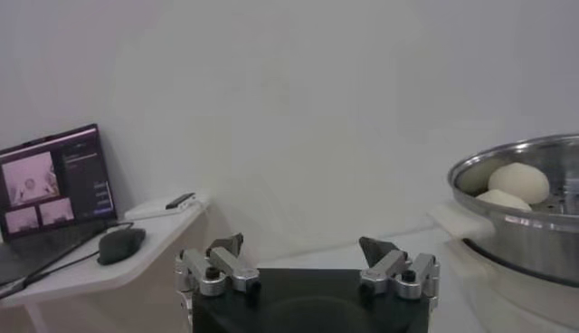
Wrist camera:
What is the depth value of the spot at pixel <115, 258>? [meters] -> It's about 0.495 meters away.
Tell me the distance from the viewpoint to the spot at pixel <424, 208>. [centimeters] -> The camera is 70.9 centimeters from the spot at pixel <424, 208>.
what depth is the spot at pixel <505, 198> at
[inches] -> It's 15.6 inches away.
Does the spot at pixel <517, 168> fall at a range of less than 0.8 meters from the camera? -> yep
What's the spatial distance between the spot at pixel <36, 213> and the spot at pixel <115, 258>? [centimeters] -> I get 49.8 centimeters.
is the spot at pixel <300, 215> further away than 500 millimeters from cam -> yep
